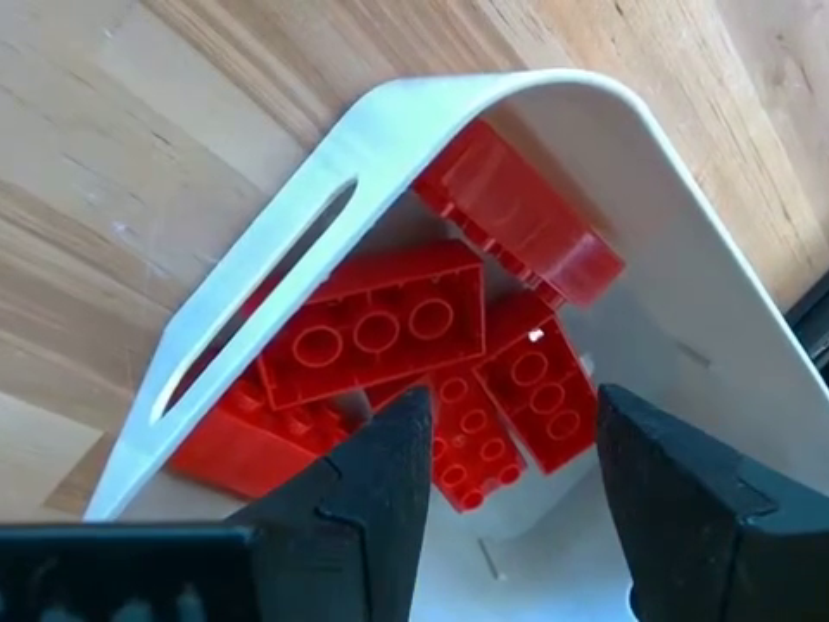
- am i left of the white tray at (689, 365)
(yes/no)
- yes
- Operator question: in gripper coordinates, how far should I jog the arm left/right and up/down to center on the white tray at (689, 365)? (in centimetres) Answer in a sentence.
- The gripper should go 8.4 centimetres to the right and 4.8 centimetres down.
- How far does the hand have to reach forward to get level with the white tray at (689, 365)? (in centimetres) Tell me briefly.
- Something like 11.8 centimetres.
